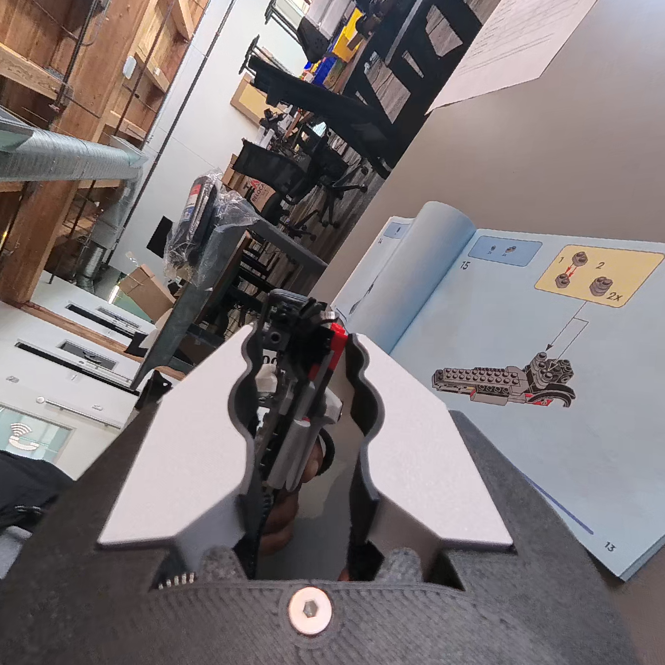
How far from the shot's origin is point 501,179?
30.1cm

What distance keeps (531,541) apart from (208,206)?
1.72m

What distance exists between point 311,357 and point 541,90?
31.5cm

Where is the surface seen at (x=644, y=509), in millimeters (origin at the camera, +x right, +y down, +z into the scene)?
(110, 64, 129)

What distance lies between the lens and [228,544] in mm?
67

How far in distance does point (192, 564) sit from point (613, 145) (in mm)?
293

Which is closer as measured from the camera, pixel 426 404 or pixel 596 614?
pixel 596 614

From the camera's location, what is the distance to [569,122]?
271 mm

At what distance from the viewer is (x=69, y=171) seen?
154.27 inches

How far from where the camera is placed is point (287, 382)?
0.484 feet

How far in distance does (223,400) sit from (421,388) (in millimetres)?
55

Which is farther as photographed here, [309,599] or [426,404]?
[426,404]

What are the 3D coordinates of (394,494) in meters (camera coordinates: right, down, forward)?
(0.012, 0.033, 0.070)

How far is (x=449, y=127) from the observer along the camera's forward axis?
427mm

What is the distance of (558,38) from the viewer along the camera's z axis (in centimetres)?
33.7

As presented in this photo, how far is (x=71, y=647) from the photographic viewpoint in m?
0.04

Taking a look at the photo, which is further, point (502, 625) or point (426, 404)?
point (426, 404)

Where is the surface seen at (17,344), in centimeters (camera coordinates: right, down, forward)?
(-426.6, 17.4, 457.0)

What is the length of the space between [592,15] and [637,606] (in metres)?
0.40

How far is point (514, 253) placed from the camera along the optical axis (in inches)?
9.69

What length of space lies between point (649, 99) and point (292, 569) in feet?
1.25
